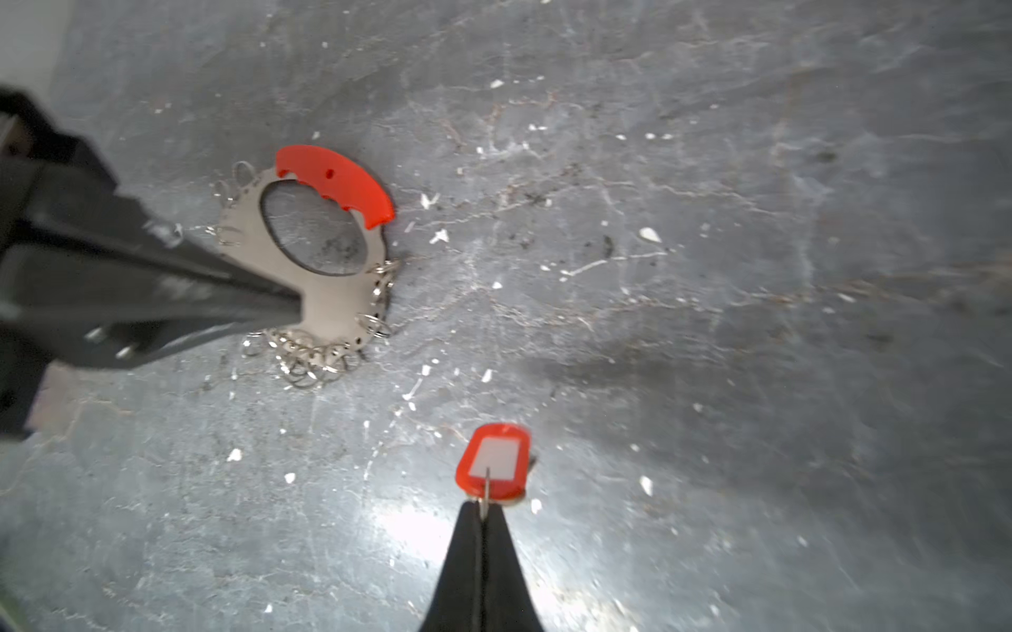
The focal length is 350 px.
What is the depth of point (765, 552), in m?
0.136
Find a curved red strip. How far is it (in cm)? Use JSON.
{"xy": [342, 183], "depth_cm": 23.3}
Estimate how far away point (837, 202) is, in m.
0.143
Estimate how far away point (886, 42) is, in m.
0.144
